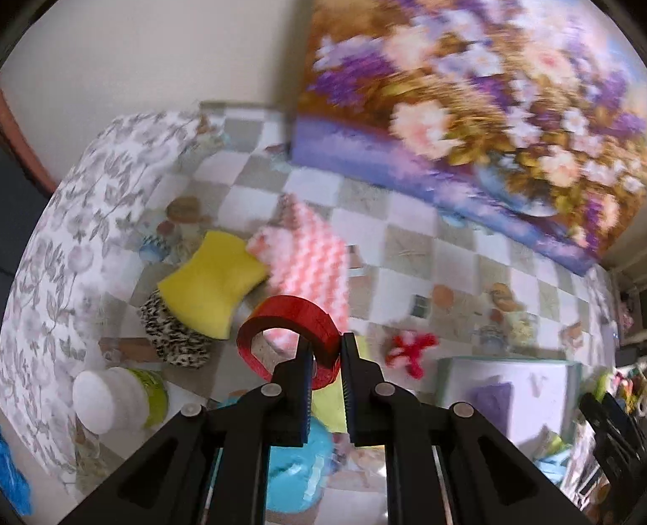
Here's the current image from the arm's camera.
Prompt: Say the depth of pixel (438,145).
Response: 26.3 cm.

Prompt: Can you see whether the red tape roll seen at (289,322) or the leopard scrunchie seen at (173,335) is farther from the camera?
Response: The leopard scrunchie.

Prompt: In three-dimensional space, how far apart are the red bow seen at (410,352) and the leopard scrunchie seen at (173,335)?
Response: 22.2 cm.

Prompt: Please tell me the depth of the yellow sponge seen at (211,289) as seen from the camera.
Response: 20.6 cm.

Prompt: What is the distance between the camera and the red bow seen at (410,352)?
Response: 22.7 cm.

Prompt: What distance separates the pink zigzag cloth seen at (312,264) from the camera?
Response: 25.3 cm.

